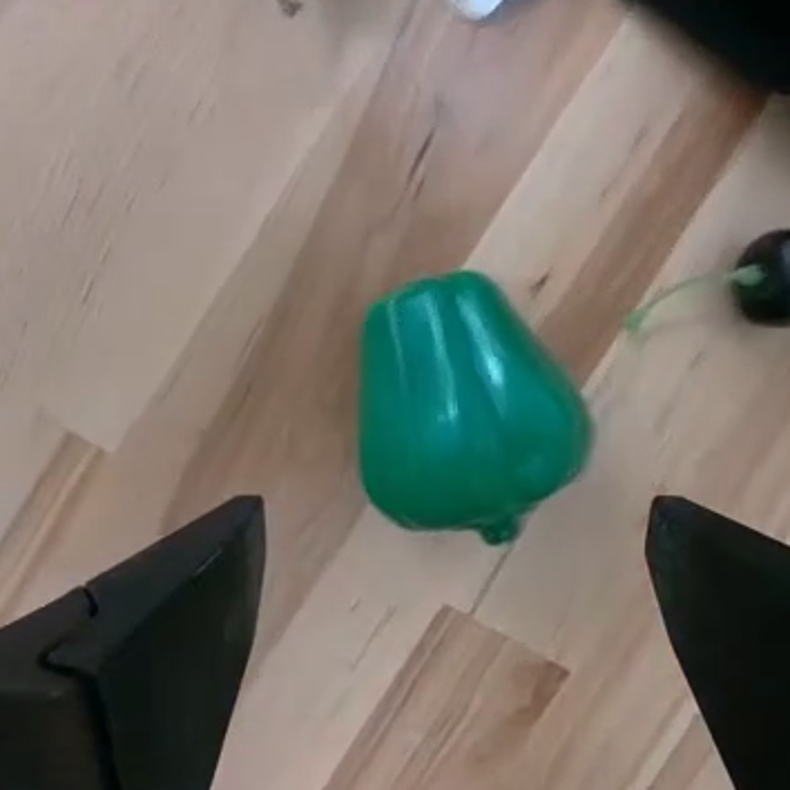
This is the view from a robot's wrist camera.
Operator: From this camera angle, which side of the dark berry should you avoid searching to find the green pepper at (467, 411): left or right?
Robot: right
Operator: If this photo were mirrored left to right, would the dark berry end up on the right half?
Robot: no
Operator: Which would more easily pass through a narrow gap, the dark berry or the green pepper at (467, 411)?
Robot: the dark berry
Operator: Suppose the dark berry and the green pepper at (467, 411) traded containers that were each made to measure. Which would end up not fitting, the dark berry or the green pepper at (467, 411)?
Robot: the green pepper
